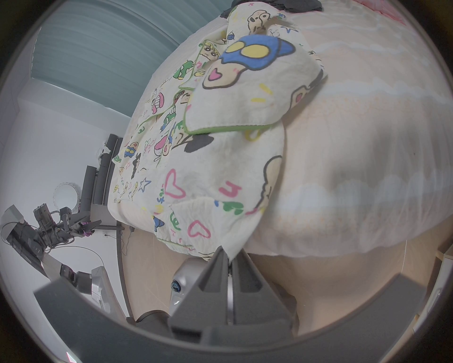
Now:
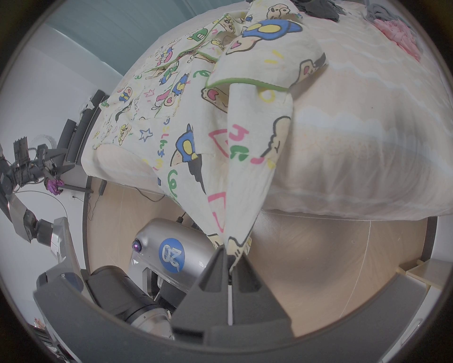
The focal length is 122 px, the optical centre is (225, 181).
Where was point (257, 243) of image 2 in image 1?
[294, 263]
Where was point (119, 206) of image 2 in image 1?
[151, 242]
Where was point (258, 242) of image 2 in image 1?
[295, 262]
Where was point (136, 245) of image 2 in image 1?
[175, 286]
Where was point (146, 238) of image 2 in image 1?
[184, 278]
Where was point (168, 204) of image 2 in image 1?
hidden
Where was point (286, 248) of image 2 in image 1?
[325, 264]
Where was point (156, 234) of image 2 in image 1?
[193, 275]
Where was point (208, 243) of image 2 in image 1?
hidden
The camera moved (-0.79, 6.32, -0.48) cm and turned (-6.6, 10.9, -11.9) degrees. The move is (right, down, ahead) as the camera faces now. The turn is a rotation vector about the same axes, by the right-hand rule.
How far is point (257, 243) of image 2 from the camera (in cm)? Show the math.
In image 1: (294, 263)
Lens distortion: too large to triangulate
Depth ≈ 44.5 cm
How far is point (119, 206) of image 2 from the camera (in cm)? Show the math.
In image 1: (151, 242)
Lens distortion: too large to triangulate
Depth ≈ 85.4 cm
